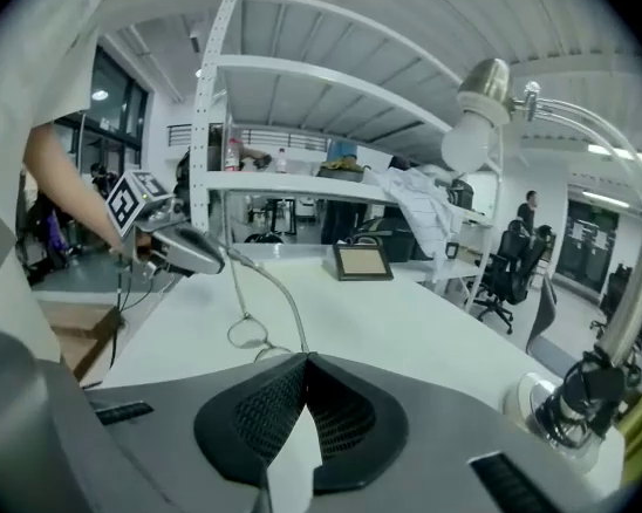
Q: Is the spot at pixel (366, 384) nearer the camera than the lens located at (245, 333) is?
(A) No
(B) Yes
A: B
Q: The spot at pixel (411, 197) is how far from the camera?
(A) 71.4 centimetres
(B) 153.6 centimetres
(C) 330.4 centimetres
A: A
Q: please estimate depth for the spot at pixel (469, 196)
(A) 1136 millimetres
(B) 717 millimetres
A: A
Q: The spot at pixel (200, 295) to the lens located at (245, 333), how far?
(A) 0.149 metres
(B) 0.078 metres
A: A
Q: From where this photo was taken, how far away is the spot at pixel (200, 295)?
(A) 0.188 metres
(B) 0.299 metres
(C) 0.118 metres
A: B
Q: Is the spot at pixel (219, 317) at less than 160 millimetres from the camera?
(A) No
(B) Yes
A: A
